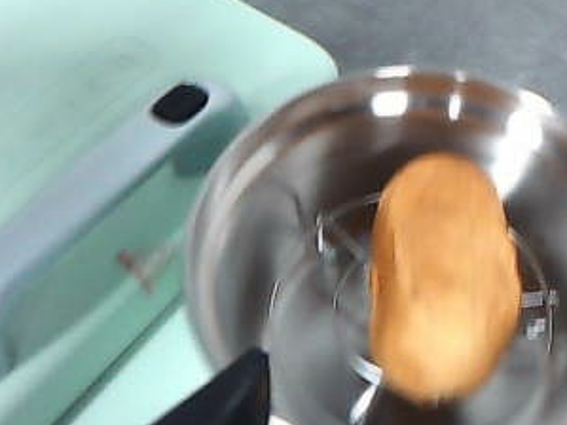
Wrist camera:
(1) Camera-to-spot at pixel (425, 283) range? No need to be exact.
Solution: Depth: 0.28 m.
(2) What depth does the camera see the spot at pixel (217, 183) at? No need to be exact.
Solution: The spot at pixel (217, 183) sits about 0.30 m away.
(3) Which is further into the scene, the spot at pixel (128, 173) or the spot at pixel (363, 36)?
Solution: I think the spot at pixel (363, 36).
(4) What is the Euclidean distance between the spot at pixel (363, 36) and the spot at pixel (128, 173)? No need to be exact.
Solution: I get 0.24 m.
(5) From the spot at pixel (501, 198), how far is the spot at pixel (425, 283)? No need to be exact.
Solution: The distance is about 0.05 m.
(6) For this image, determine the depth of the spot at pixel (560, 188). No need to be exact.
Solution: That's 0.30 m.
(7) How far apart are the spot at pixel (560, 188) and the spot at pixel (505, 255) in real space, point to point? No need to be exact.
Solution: approx 0.03 m
